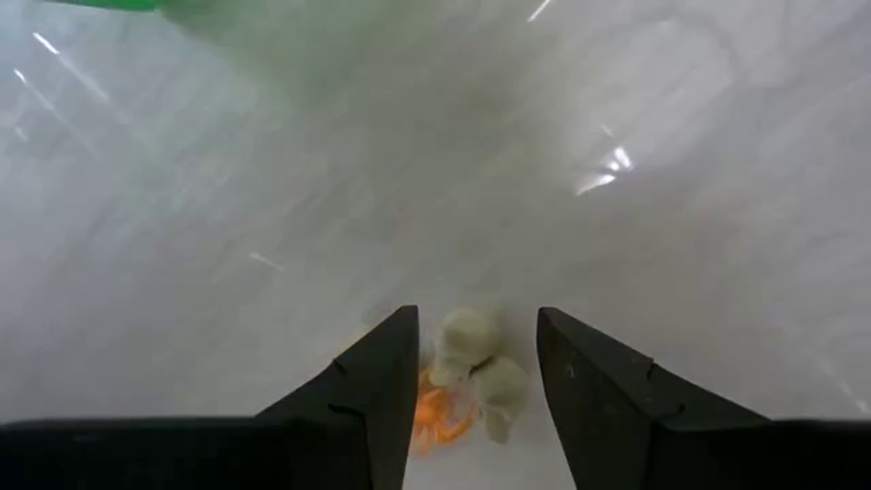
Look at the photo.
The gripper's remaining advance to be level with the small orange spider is nine millimetres.
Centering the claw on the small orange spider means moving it twelve millimetres left and thirty-three millimetres down.
